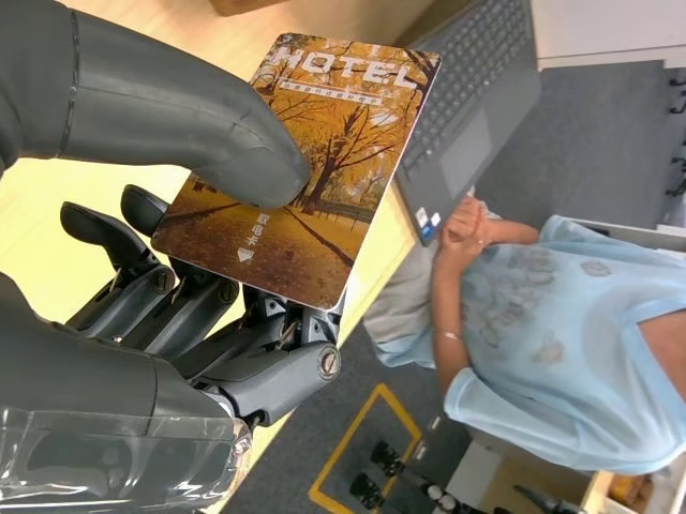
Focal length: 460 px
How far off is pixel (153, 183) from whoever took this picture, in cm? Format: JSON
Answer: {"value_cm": 35.1}
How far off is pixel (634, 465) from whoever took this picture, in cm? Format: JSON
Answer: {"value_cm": 67.8}
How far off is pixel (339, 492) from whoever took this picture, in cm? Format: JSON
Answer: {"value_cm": 199.9}
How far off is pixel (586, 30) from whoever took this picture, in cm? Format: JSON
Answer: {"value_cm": 69.7}
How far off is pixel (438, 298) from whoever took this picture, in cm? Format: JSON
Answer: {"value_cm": 87.2}
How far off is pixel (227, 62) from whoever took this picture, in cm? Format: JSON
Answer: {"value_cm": 37.4}
